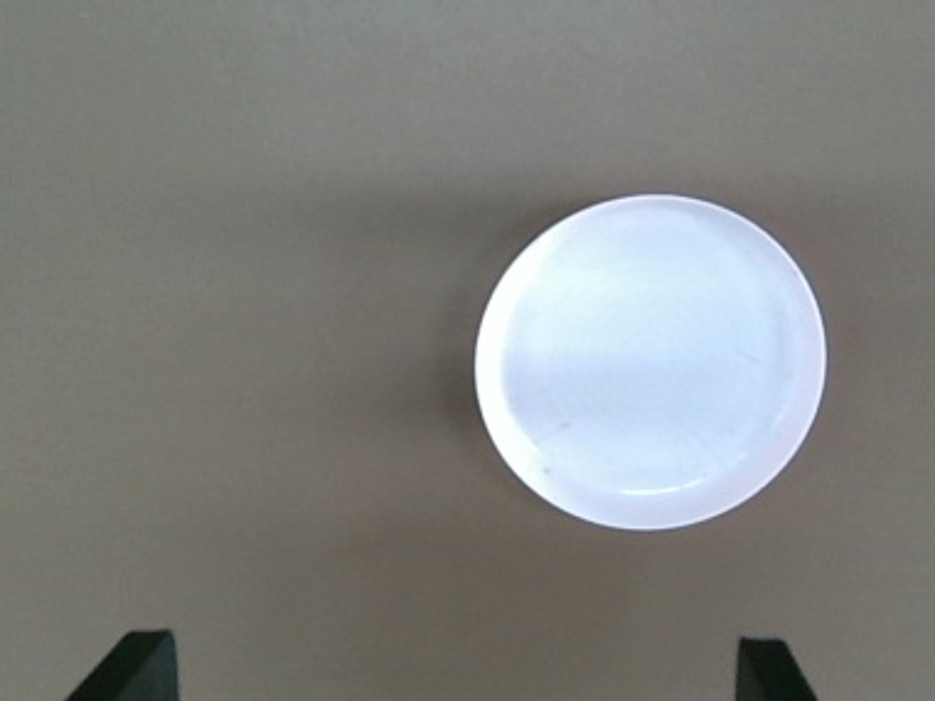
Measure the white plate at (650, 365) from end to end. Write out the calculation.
Actual size ≈ 18.7 cm
Edge pixels: (476, 361), (825, 361)
Apparent size = 825 − 476 = 349 px
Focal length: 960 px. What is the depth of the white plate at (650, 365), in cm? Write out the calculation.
Distance = focal length × actual size ÷ apparent size = 960 × 18.7 ÷ 349 = 51.4 cm
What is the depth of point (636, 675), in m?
0.57
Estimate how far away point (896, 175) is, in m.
0.50
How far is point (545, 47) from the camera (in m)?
0.48
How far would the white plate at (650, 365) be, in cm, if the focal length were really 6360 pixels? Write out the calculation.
Distance = focal length × actual size ÷ apparent size = 6360 × 18.7 ÷ 349 = 340.8 cm
